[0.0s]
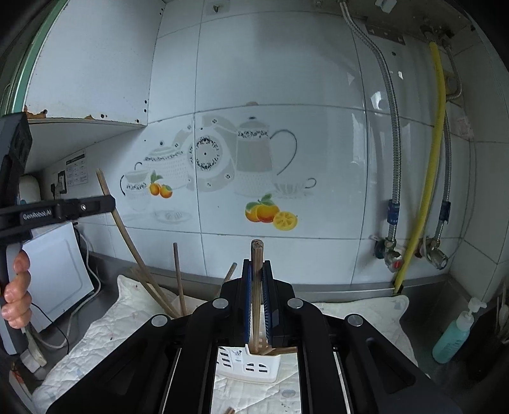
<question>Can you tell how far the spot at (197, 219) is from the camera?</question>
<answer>Estimated at 402 millimetres.</answer>
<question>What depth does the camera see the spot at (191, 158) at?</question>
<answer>367 millimetres or so.</answer>
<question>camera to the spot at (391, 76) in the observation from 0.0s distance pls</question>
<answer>About 243 millimetres.</answer>
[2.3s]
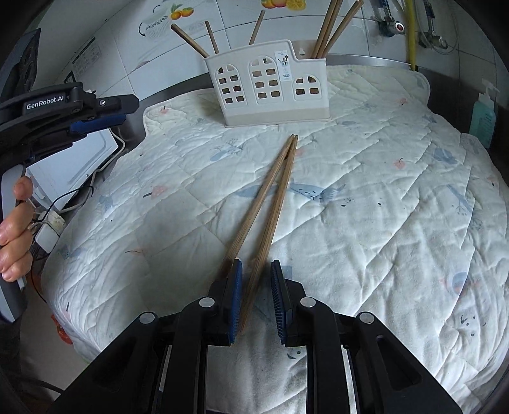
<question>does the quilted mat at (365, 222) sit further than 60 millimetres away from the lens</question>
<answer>yes</answer>
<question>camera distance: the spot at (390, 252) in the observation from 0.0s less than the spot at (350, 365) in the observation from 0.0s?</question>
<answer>no</answer>
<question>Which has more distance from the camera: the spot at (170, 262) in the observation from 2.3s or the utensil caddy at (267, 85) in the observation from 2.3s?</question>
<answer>The utensil caddy at (267, 85) in the observation from 2.3s, it's more distant.</answer>
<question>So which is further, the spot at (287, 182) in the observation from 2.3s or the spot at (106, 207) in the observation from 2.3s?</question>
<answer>The spot at (106, 207) in the observation from 2.3s, it's more distant.</answer>
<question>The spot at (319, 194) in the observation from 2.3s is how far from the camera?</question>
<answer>Looks like 165 millimetres.</answer>
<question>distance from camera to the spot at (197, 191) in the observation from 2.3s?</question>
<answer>Approximately 210 millimetres.</answer>
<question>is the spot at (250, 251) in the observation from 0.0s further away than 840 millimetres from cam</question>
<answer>no</answer>
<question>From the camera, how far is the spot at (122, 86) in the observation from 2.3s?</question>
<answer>Around 415 millimetres.</answer>
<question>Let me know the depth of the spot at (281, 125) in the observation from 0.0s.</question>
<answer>Somewhere near 321 millimetres.</answer>
